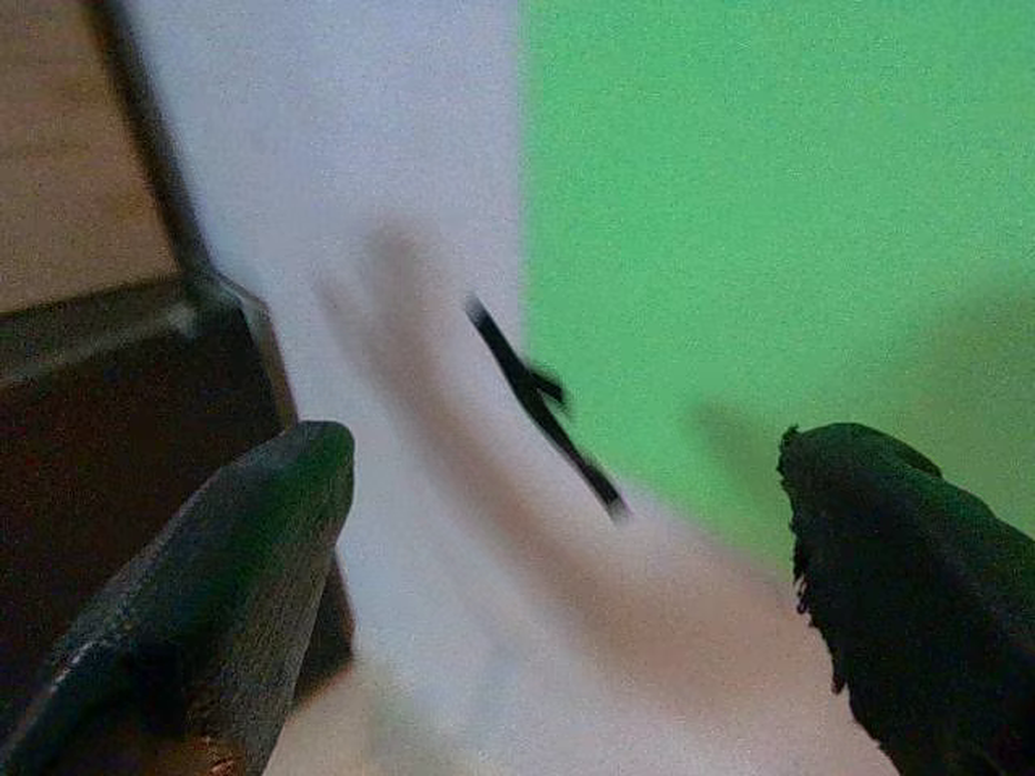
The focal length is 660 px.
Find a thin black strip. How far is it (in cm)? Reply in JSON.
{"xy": [540, 404], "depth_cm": 32.6}
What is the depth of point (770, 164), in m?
0.188
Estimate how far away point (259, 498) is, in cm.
7.4
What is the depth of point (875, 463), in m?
0.084
